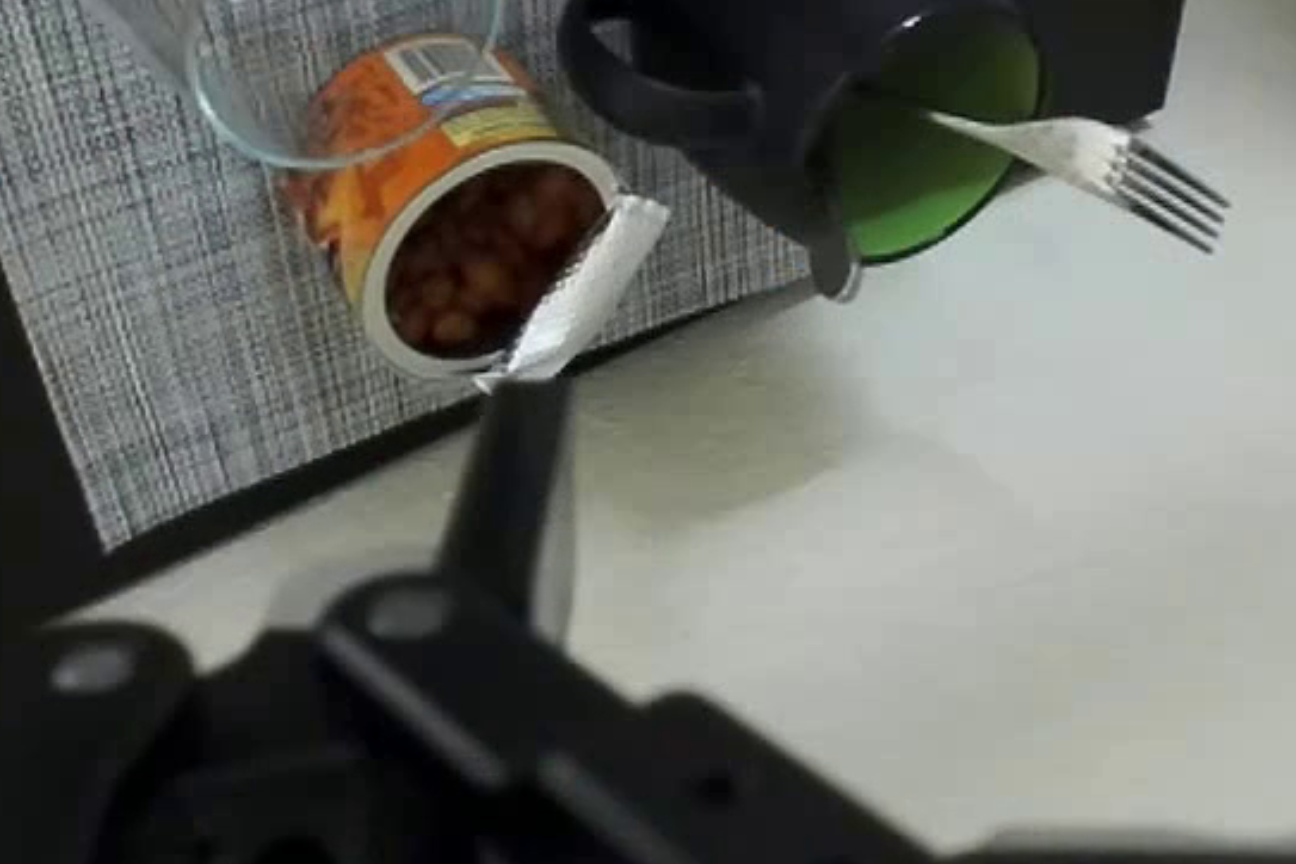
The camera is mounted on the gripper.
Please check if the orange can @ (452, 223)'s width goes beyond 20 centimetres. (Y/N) N
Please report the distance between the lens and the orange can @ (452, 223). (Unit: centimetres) 50.8 centimetres
